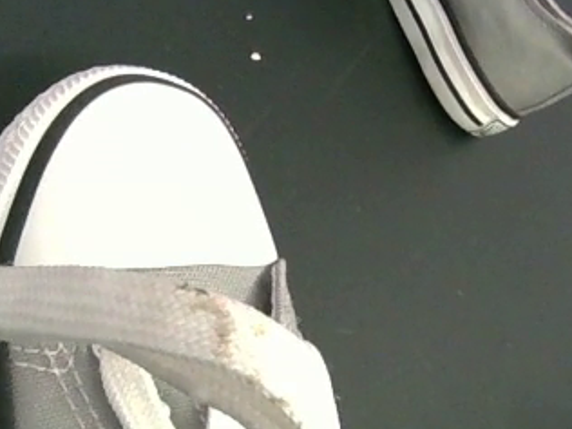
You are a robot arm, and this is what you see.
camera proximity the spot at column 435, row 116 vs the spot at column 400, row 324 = the spot at column 400, row 324
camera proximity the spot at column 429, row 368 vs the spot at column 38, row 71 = the spot at column 38, row 71
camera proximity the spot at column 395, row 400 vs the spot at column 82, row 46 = the spot at column 82, row 46
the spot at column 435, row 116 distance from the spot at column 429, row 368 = 13.2 cm
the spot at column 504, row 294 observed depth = 34.6 cm
